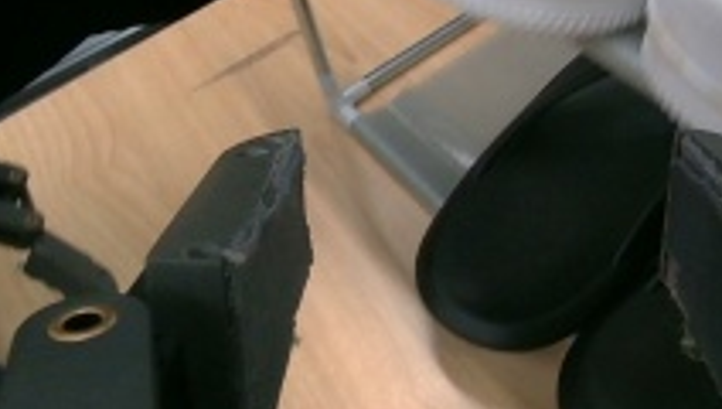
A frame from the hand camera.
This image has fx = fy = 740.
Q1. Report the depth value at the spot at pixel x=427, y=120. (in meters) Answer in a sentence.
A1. In this image, the depth of the spot at pixel x=427, y=120 is roughly 0.43m.

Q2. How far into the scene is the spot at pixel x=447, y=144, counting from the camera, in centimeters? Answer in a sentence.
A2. Relative to the camera, the spot at pixel x=447, y=144 sits at a depth of 42cm.

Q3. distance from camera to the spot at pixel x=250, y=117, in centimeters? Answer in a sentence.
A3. From the lens, the spot at pixel x=250, y=117 is about 47cm away.

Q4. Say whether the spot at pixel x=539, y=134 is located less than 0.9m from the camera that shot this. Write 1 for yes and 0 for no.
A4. 1

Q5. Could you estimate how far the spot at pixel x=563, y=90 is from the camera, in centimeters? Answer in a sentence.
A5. The depth of the spot at pixel x=563, y=90 is 37cm.

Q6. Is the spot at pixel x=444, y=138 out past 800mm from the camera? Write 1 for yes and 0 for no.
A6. 0

